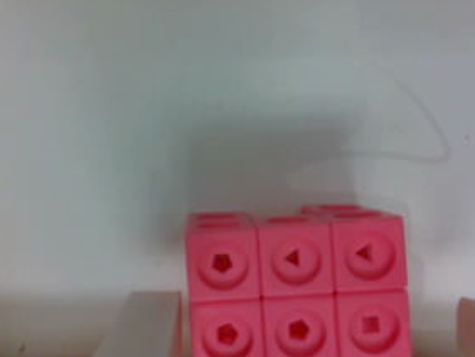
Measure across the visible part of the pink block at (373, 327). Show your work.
Real size: about 1.9 cm
Edge pixels: (337, 330), (408, 325)
Apparent size = sqrt((408 - 337)^2 + (330 - 325)^2) = 71 px
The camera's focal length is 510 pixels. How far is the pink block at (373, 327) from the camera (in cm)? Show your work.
Depth = focal length * real size / apparent size = 510 * 1.9 / 71 = 13.6 cm
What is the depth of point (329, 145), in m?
0.17
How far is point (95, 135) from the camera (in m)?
0.17
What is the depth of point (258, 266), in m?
0.14
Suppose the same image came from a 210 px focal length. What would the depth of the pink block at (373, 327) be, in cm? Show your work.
Depth = focal length * real size / apparent size = 210 * 1.9 / 71 = 5.6 cm
